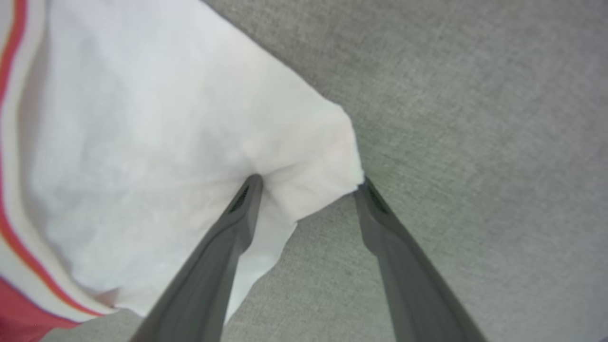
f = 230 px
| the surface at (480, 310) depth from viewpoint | 4.9 in |
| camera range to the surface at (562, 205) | 3.7 in |
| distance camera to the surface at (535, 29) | 2.7 in |
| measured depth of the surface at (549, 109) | 3.1 in |
